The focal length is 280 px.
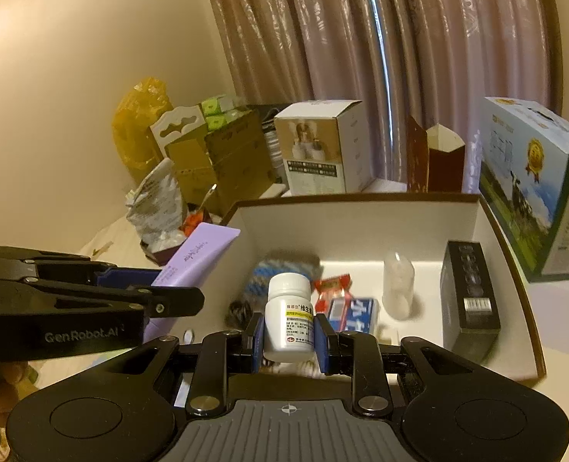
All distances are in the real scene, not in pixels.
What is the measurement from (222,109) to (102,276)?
1283mm

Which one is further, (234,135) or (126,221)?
(126,221)

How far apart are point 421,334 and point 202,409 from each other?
31.4cm

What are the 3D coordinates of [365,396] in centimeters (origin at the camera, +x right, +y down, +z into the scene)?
(1.9, 3.9, 5.8)

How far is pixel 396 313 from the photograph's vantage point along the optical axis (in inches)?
12.44

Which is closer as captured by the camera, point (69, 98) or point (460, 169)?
point (460, 169)

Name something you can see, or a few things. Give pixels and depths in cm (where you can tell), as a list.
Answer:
- white pill bottle (288, 316): 12.8 cm
- open brown box (509, 264): 21.4 cm
- clear bottle (398, 283)
- black box (470, 293): 23.4 cm

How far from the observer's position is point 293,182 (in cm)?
58.7

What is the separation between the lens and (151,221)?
107.6 centimetres

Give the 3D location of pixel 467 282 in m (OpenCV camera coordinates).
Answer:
(0.186, 0.050, 0.246)

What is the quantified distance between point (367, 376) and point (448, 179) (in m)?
0.417

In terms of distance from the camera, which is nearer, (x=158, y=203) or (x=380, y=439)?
(x=380, y=439)

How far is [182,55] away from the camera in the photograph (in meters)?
1.480

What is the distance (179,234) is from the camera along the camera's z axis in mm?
1047

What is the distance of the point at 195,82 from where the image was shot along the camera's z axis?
162.2 centimetres

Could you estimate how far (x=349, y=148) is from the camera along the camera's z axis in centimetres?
49.6

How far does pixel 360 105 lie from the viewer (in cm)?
50.5

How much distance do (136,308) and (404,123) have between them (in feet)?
4.529
